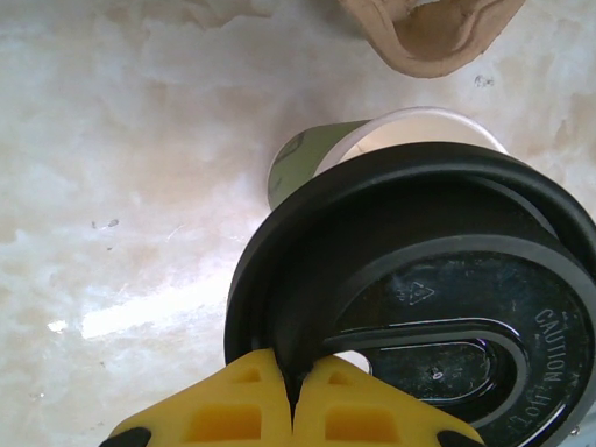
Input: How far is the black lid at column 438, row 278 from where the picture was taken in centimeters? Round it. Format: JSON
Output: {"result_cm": 9}
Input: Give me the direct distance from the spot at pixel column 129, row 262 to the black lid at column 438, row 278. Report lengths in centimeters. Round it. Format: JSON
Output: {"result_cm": 20}
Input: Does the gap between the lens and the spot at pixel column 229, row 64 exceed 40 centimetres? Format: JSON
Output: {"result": false}
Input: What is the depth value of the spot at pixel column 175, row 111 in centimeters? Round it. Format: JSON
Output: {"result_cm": 23}
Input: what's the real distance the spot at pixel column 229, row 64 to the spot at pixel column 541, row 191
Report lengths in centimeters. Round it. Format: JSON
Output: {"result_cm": 18}
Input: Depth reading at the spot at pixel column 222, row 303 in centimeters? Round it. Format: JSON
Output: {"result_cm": 27}
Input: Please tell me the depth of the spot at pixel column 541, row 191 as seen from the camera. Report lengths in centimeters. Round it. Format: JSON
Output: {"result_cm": 9}
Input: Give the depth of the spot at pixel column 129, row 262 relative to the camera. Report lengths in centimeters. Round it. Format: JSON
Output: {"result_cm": 24}
